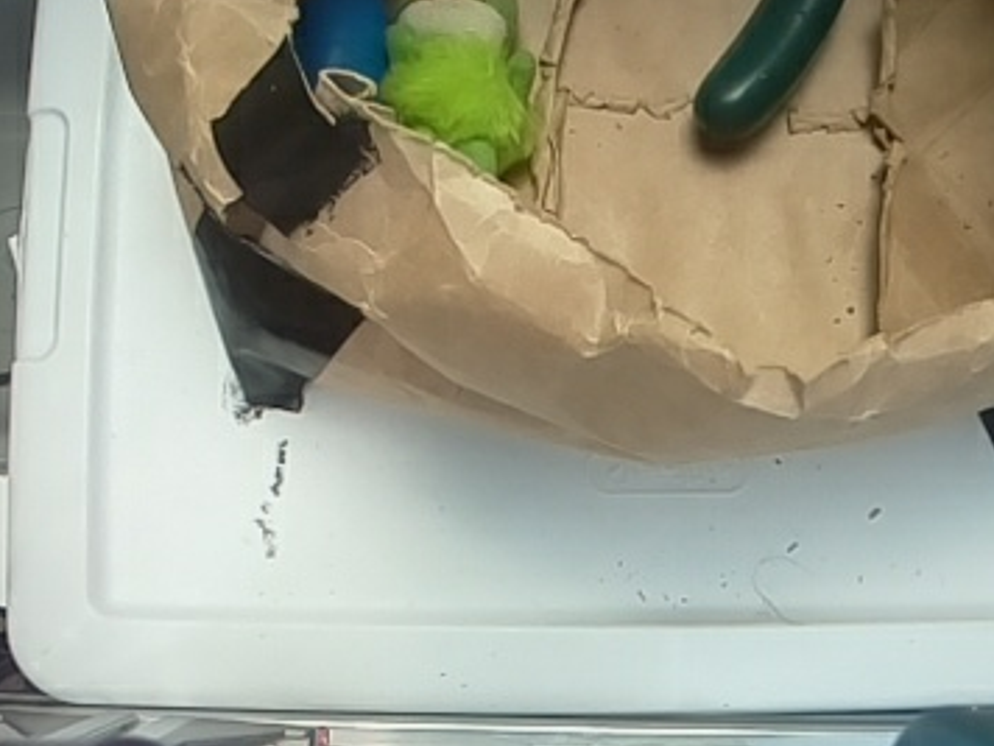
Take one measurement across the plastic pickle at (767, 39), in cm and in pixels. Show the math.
True size ≈ 2.4 cm
Edges: (743, 23), (808, 67)
Size in the image = √((808 − 743)² + (67 − 23)²) = 78 px
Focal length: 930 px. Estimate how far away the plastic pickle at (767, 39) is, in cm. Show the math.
Depth = focal length × true size ÷ size in the image = 930 × 2.4 ÷ 78 = 28.6 cm
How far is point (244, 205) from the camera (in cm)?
17.6
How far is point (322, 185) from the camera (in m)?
0.165
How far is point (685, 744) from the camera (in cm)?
27.0
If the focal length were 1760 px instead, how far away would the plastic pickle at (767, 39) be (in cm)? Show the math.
Depth = focal length × true size ÷ size in the image = 1760 × 2.4 ÷ 78 = 54.2 cm
